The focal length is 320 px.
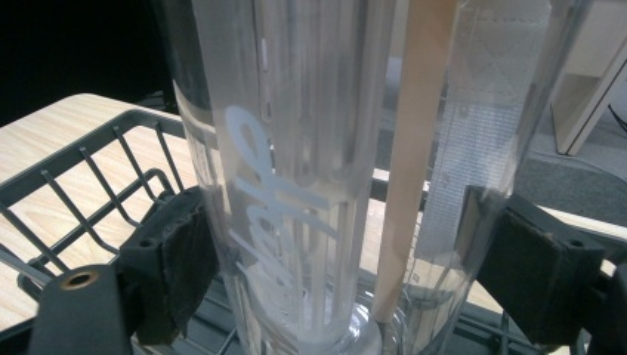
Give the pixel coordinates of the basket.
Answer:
(89,178)

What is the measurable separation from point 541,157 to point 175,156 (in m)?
1.441

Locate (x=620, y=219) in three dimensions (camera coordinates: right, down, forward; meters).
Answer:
(1.017, 0.140, 1.058)

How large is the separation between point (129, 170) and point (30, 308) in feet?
0.439

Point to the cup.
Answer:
(296,184)

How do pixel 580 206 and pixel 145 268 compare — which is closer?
pixel 145 268

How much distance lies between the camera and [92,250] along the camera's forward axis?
23.7 centimetres

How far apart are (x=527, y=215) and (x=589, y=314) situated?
0.073 feet

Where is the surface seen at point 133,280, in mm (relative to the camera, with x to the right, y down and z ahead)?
(-37, 21, 65)

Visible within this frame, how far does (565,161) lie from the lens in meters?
1.267

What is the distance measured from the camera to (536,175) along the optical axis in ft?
3.986

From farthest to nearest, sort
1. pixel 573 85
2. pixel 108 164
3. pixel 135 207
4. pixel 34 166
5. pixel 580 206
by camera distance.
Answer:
pixel 573 85 > pixel 580 206 > pixel 108 164 > pixel 135 207 > pixel 34 166

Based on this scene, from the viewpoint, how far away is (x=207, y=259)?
85 millimetres

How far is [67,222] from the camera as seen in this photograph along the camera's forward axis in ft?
0.847

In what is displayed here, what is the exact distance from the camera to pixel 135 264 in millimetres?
64

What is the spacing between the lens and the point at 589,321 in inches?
2.57

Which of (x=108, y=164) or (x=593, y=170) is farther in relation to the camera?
(x=593, y=170)

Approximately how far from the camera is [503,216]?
78 millimetres
